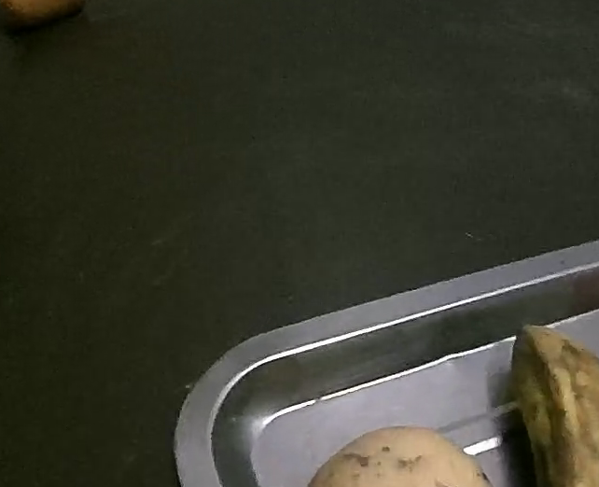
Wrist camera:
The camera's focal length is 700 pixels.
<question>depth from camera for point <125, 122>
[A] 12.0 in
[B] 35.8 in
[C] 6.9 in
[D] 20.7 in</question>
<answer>[A] 12.0 in</answer>
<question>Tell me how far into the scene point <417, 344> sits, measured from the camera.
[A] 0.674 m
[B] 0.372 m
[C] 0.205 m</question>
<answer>[C] 0.205 m</answer>
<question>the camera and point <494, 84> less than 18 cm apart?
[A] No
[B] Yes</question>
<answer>[A] No</answer>
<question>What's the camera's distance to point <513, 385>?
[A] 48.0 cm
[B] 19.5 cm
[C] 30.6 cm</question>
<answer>[B] 19.5 cm</answer>
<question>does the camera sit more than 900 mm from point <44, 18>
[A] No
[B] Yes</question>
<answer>[A] No</answer>
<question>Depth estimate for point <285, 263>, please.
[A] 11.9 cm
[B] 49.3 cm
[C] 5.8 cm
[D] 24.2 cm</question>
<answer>[D] 24.2 cm</answer>
